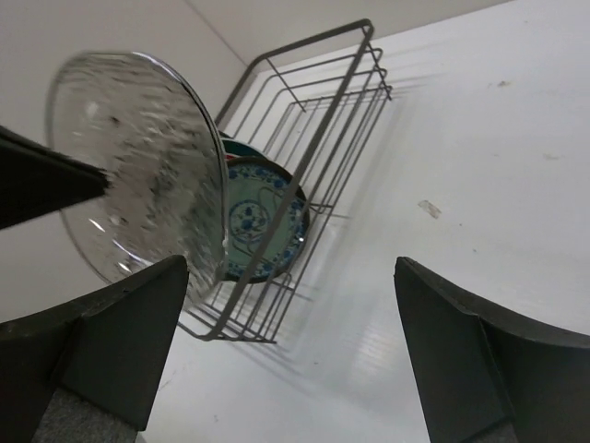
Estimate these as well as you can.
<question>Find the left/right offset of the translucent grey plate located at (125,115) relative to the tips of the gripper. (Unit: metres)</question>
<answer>0.099 metres left</answer>
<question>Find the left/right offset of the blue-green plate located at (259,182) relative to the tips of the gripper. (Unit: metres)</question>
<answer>0.049 metres left</answer>
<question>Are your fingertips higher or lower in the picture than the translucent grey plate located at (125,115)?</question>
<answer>lower</answer>
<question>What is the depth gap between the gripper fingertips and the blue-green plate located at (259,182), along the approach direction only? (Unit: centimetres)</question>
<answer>24.0 centimetres</answer>
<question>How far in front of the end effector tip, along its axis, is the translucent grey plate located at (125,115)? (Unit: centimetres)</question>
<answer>9.9 centimetres</answer>
